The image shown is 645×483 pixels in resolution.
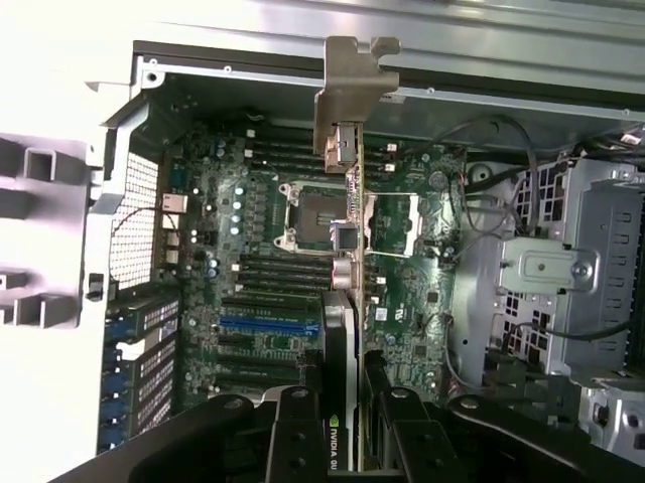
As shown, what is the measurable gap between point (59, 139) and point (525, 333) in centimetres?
52.5

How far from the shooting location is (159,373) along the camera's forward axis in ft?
1.204

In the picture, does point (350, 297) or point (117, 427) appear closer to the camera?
point (350, 297)

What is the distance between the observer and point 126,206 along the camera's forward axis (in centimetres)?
31.7

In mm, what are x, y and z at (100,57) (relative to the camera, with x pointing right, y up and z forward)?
(-148, 126, 262)

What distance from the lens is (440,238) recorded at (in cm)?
41.9

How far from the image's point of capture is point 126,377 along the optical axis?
308 mm

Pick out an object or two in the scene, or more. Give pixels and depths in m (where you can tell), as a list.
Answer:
- gpu (350,216)
- CPU socket (321,216): 0.415 m

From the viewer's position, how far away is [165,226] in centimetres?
38.7

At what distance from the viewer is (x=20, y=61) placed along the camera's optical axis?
1.389ft

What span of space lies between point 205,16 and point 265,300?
313mm

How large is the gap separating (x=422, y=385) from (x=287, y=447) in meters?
0.379

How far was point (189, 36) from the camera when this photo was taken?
16.72 inches

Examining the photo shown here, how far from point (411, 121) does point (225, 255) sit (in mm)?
227

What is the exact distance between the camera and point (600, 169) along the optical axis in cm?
34.3

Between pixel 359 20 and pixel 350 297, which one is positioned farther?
pixel 359 20

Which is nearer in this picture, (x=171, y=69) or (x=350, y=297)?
(x=350, y=297)

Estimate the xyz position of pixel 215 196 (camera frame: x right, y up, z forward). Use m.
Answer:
(-0.111, 0.052, 0.414)
